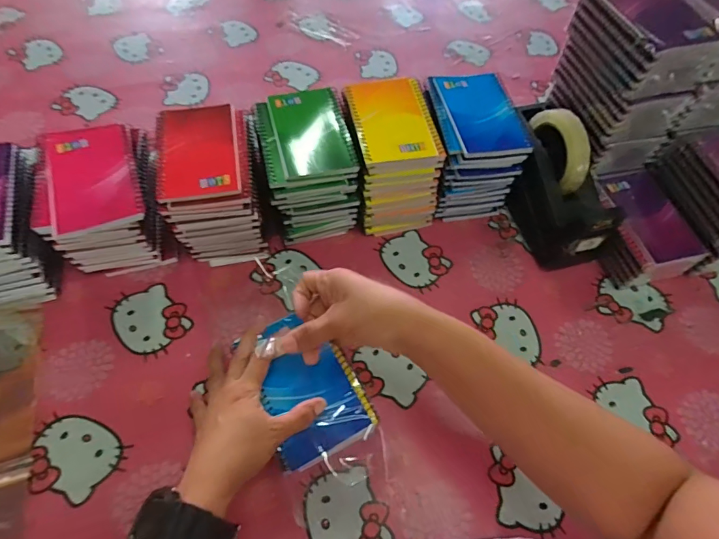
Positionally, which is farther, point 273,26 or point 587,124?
point 273,26

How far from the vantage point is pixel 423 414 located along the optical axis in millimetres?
440

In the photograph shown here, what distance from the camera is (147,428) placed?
417 mm

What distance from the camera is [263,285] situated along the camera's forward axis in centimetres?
49.9

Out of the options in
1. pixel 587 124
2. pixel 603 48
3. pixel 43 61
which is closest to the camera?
pixel 603 48

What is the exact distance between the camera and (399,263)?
526 mm

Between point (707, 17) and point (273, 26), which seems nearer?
point (707, 17)

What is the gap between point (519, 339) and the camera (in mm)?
485

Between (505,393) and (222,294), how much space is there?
0.335 m

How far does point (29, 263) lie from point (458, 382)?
0.439 m

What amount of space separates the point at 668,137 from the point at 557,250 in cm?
19.7

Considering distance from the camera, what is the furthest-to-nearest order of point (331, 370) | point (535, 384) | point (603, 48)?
1. point (603, 48)
2. point (331, 370)
3. point (535, 384)

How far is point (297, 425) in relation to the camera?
356 millimetres

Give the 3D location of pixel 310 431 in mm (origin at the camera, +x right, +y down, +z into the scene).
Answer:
(-43, 144, 373)

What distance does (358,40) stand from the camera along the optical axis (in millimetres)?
755

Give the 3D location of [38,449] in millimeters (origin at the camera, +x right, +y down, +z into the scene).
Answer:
(-306, 172, 400)

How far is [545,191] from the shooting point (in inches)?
19.88

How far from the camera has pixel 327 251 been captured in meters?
0.526

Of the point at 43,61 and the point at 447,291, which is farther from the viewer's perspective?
the point at 43,61

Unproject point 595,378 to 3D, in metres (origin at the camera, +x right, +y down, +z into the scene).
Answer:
(0.264, 0.122, 0.467)

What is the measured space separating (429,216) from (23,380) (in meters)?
0.489

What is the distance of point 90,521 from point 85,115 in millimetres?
543
